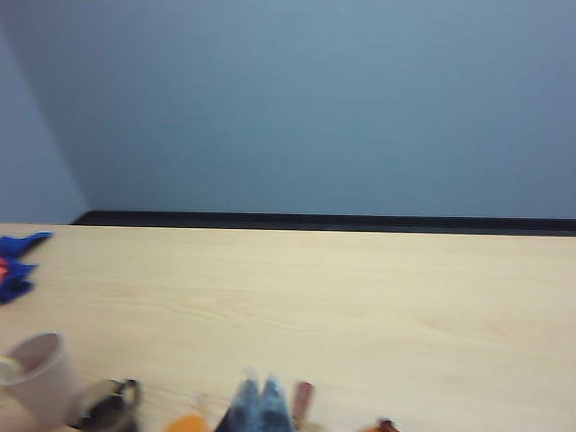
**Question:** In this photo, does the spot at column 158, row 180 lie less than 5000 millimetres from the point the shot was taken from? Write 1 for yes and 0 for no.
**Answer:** 1

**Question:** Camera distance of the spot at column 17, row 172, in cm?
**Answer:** Roughly 224.1 centimetres from the viewpoint.

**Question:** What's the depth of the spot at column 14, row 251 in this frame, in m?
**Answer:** Roughly 0.913 metres.

